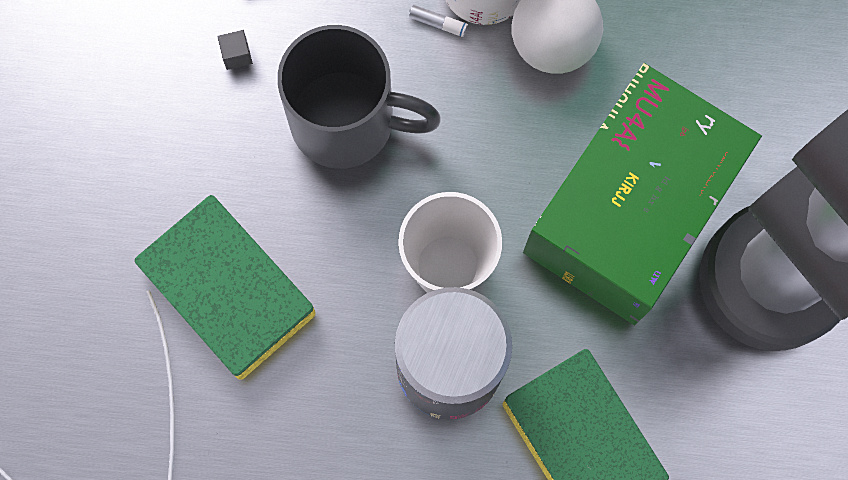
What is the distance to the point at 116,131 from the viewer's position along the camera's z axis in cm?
93.6

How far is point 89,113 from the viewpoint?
0.939 meters

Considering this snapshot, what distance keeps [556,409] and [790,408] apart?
17.3 centimetres

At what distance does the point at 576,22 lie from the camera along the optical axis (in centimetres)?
89.0

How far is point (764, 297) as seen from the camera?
85.6 cm

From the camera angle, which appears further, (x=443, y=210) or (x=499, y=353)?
(x=443, y=210)

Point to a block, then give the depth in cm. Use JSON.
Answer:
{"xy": [234, 49], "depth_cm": 93.0}

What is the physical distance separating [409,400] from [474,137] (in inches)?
7.95

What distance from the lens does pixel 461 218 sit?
2.880 ft

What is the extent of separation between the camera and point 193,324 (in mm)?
875

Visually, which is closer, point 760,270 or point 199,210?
point 760,270

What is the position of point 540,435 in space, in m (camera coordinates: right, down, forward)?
(0.079, 0.132, 0.851)

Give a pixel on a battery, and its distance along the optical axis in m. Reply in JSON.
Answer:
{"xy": [438, 20], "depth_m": 0.947}

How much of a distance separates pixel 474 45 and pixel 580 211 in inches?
6.96

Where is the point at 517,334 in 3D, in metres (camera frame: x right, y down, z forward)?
(0.067, 0.068, 0.902)

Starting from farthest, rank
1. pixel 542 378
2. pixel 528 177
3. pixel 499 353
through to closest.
pixel 528 177 > pixel 542 378 > pixel 499 353

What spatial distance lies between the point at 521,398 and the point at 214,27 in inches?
14.34

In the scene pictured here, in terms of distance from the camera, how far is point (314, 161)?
93.0 centimetres

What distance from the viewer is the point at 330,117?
0.935m
